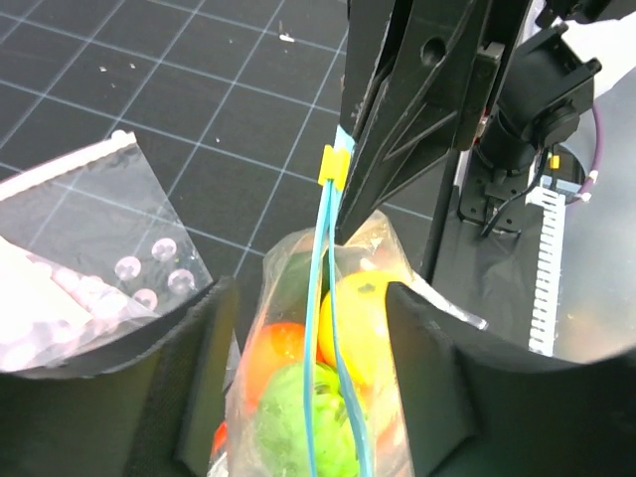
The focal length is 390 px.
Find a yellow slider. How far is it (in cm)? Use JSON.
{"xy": [334, 166], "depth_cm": 15.5}
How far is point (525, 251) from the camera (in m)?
0.42
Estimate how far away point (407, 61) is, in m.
0.14
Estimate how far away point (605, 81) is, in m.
0.33
